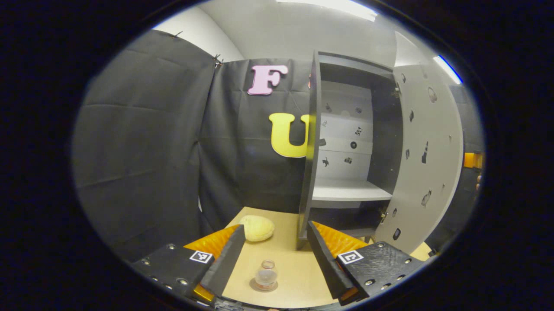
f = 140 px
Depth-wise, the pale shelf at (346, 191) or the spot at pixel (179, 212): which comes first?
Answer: The pale shelf at (346, 191)
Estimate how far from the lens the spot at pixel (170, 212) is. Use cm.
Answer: 64.7 centimetres
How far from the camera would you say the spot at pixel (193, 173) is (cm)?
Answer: 89.5 centimetres
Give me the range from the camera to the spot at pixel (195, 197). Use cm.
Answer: 90.2 centimetres
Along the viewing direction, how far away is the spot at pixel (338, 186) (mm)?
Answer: 607 millimetres
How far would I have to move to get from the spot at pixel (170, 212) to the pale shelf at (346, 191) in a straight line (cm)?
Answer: 104.8 centimetres
